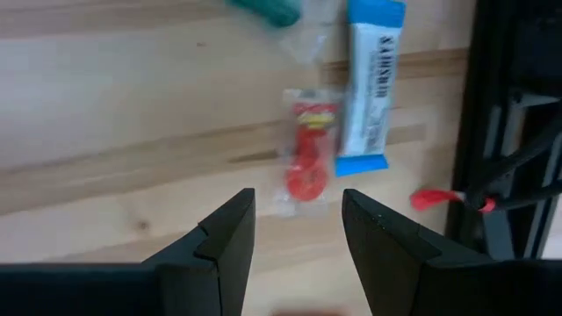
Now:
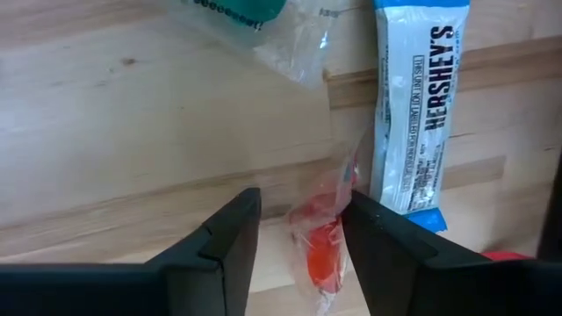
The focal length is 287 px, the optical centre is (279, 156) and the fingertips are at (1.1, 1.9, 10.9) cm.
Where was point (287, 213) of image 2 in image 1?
[280, 155]
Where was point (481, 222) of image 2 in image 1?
[412, 170]
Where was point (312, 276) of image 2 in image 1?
[291, 192]
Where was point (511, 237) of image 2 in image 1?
[432, 182]
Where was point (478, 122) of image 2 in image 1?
[407, 100]
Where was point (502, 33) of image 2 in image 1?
[420, 45]
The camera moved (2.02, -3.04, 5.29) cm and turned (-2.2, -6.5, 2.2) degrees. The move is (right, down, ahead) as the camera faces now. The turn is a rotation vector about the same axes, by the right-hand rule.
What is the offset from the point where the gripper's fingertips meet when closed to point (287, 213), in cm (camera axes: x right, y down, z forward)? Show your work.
In image 1: (280, 155)
Lens distortion: small
Corrected for the turn = (280, 155) rotated by (2.2, 6.5, -2.2) degrees = (312, 143)
Parallax in y = 143 - 213 = -70 px
Pixels from centre = 143 - 156 = -13 px
Depth = (focal length · move down - pixels from centre · move ahead) / parallax = (287 · (-3.04) - (-13) · 5.29) / (-70) = (-872.48 - (-68.77)) / (-70) = -803.71 / (-70) = 11.5 cm
Right of the camera = (x - centre x) · depth / focal length = (287 - 279) · 11.5 / 287 = 0.3 cm
Down from the camera = (y - centre y) · depth / focal length = (213 - 156) · 11.5 / 287 = 2.3 cm
Offset = (right, down, depth) - fingertips = (0.3, 2.3, 11.5) - (1.1, 1.9, 10.9) = (-0.8, 0.4, 0.6) cm
Is that point where the fingertips would close? yes
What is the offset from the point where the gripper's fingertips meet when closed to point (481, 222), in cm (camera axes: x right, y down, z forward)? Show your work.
In image 1: (412, 170)
Lens distortion: small
Corrected for the turn = (412, 170) rotated by (2.2, 6.5, -2.2) degrees = (454, 153)
Parallax in y = 153 - 222 = -69 px
Pixels from centre = 153 - 156 = -3 px
Depth = (focal length · move down - pixels from centre · move ahead) / parallax = (287 · (-3.04) - (-3) · 5.29) / (-69) = (-872.48 - (-15.87)) / (-69) = -856.61 / (-69) = 12.4 cm
Right of the camera ≈ 8.9 cm
Down from the camera ≈ 2.9 cm
Offset = (right, down, depth) - fingertips = (8.9, 2.9, 12.4) - (1.1, 1.9, 10.9) = (7.8, 1.0, 1.5) cm
Is that point where the fingertips would close? no
